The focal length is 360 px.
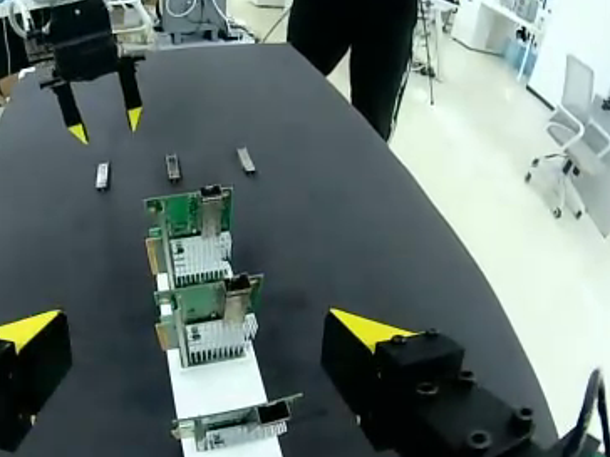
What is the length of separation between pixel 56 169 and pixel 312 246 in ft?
1.243

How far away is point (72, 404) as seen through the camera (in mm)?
242

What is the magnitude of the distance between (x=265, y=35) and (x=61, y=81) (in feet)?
9.770

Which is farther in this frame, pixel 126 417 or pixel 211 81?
pixel 211 81

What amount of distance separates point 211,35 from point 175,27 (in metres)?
0.298

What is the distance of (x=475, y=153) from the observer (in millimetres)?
2147

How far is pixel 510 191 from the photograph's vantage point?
1.959 metres

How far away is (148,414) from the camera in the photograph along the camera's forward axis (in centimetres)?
25.9

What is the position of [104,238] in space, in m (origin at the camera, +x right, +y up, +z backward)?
(-0.229, -0.015, -0.365)

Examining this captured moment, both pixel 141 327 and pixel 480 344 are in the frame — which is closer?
pixel 141 327

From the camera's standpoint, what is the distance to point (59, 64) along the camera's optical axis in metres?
0.267

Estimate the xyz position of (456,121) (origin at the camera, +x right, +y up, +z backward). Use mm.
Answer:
(1161, 734, -2374)

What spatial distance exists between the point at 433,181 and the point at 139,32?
2.196m

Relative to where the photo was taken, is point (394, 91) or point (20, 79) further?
point (394, 91)

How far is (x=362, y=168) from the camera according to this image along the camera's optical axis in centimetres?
52.5

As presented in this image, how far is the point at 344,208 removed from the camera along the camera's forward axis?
18.21 inches

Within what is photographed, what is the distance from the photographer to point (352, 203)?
1.550 ft

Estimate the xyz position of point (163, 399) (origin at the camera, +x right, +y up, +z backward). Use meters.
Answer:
(-0.115, -0.156, -0.272)

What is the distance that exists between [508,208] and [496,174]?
295 millimetres

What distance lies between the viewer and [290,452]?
0.266m

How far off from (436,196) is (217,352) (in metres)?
1.703

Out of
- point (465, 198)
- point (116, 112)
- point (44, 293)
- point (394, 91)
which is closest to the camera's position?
point (44, 293)

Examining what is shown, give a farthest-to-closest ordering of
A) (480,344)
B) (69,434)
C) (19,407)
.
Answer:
(480,344)
(69,434)
(19,407)
